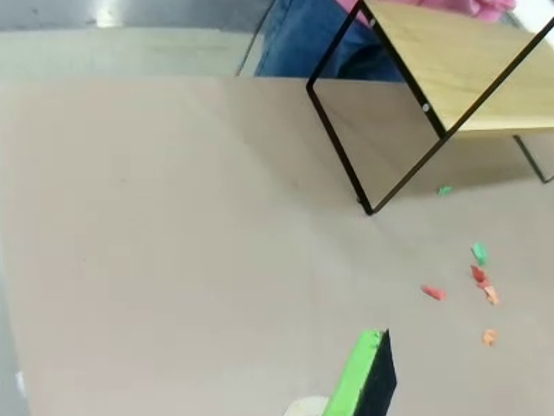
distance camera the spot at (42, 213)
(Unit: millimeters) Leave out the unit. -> 467
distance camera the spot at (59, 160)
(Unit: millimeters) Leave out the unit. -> 513
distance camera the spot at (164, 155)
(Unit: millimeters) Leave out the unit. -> 601
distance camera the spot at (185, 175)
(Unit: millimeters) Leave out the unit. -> 606
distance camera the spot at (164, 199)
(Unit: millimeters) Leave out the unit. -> 572
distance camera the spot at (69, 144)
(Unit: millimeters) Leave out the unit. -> 531
